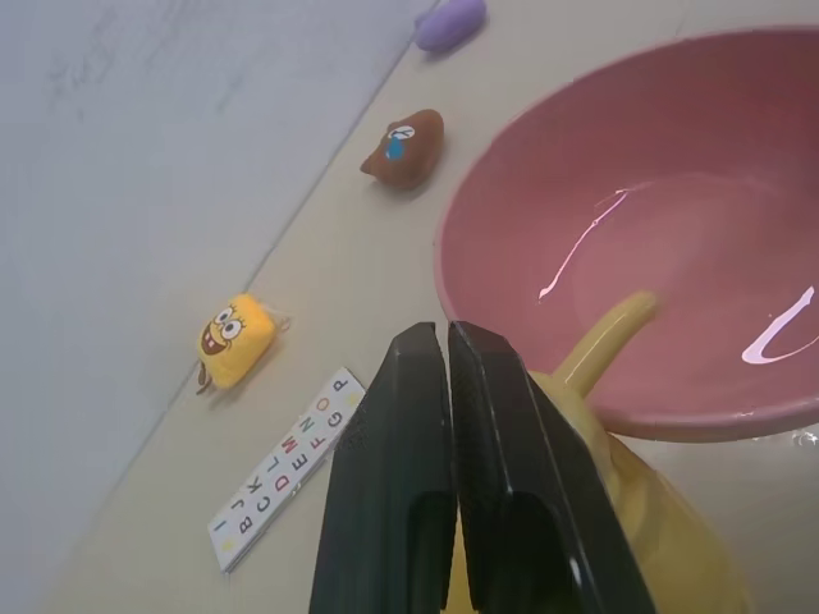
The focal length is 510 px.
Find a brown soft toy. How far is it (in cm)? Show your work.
Position in the image: (405, 156)
Edge pixels: (386, 183), (436, 111)
Span in pixels = √((436 - 386)² + (183 - 111)²) = 88 px
Actual span ≈ 9.4 cm
Depth = focal length × actual span / span in pixels = 510 × 9.4 / 88 = 54.5 cm
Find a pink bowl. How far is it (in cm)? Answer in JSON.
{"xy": [663, 175], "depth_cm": 20.6}
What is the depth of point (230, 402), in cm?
54.3
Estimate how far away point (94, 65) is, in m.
0.492
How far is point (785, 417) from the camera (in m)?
0.108
